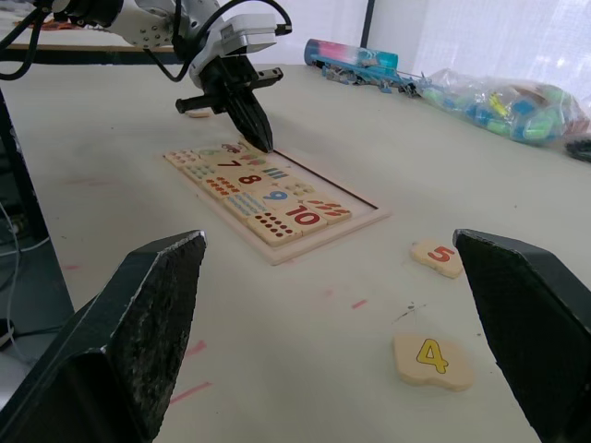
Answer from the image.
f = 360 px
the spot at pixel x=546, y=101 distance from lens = 536 millimeters.
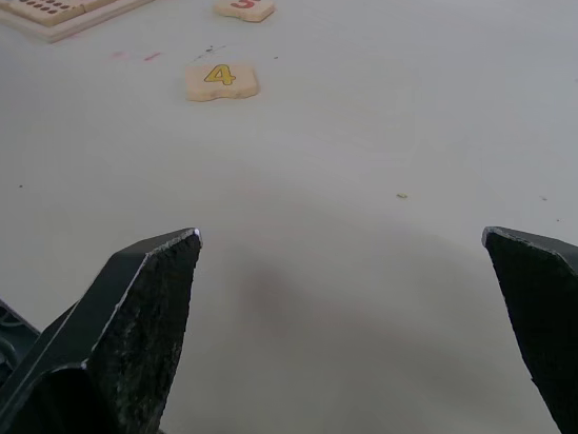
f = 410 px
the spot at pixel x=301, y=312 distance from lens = 120 millimeters.
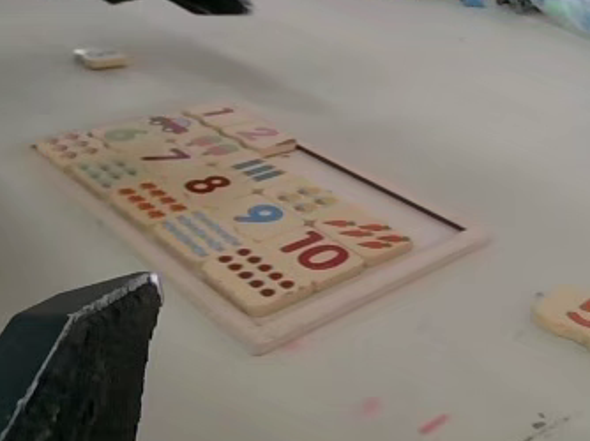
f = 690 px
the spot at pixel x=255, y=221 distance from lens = 290 millimeters.
